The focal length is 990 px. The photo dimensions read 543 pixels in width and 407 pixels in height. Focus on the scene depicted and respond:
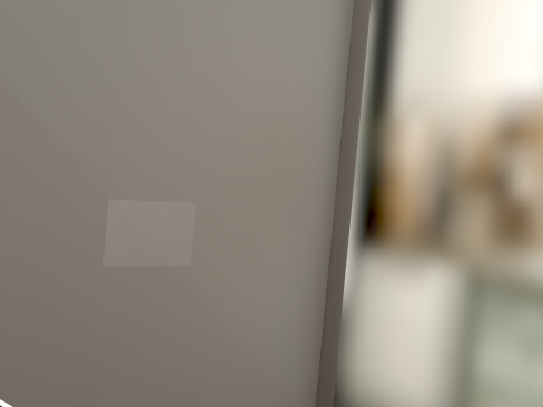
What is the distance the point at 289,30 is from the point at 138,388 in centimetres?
190

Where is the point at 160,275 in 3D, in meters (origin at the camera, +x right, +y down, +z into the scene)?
(-0.51, 0.33, 4.60)

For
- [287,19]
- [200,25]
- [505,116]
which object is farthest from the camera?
[287,19]

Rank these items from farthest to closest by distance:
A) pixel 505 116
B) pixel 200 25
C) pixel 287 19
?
pixel 287 19, pixel 200 25, pixel 505 116

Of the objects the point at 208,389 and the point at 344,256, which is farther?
the point at 344,256

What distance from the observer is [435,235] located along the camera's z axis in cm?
463

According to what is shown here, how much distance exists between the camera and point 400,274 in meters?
4.80

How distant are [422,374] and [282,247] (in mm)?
953

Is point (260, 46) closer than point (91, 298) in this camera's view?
No

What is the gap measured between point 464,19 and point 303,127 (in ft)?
3.29

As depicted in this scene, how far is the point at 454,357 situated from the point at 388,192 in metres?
0.88

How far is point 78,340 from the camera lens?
14.3 ft

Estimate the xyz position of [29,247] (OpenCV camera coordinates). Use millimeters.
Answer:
(-1021, 185, 4189)

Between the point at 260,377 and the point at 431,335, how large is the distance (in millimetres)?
929

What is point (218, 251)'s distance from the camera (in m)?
4.79

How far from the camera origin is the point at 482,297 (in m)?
4.39

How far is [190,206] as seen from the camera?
15.3 feet

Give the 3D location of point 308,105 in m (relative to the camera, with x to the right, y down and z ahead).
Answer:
(0.19, -0.51, 5.07)

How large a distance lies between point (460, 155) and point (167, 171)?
1.36 m

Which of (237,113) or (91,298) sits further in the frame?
(237,113)

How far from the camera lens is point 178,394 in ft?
15.5

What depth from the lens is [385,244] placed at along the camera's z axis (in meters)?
4.89

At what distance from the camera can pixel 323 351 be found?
5240mm
